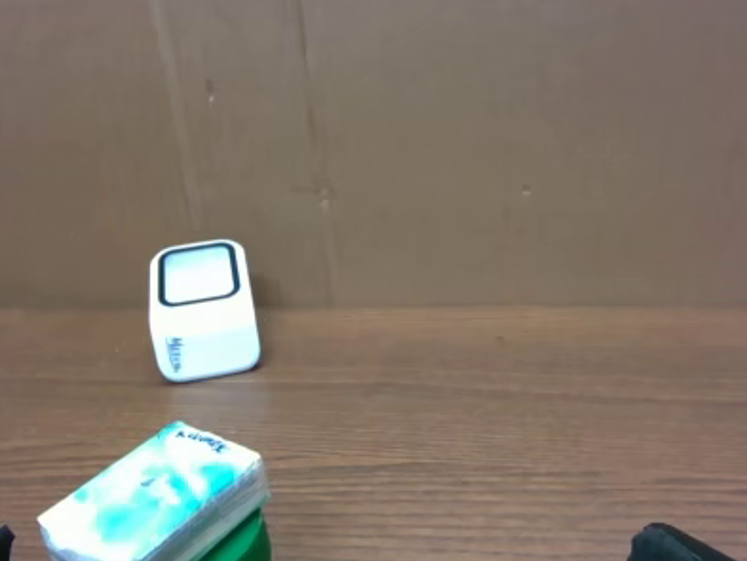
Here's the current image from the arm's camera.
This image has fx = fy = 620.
Input: Which way, left or right, is the wrong direction to pan the camera to centre the teal packet at (153, 512)?
(1) right
(2) left
Output: 1
Input: With the camera's rightward direction counted as positive, is the sideways correction the gripper needs to line up with the teal packet at (153, 512) positive or negative?
(1) negative
(2) positive
Output: 1
